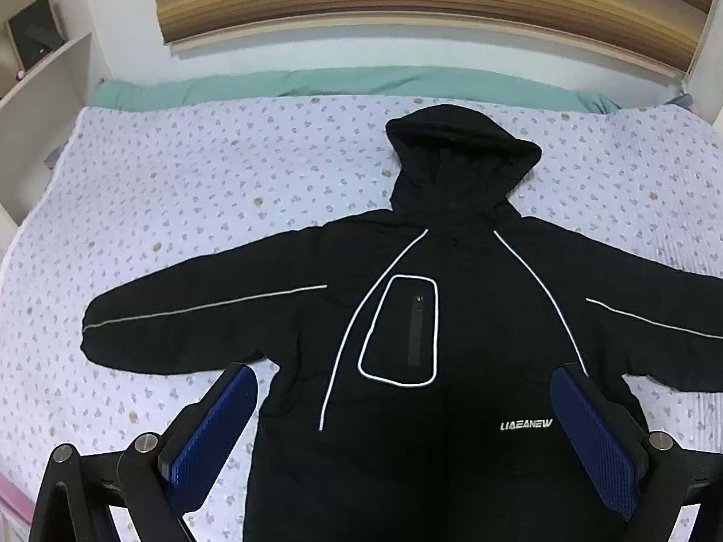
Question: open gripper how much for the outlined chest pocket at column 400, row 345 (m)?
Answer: 0.098 m

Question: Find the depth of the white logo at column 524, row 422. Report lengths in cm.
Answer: 41.7 cm

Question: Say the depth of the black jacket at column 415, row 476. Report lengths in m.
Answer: 0.374 m

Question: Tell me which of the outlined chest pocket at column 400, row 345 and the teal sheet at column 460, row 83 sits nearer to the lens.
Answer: The outlined chest pocket

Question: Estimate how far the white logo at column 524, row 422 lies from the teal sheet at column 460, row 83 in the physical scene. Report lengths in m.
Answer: 0.728 m

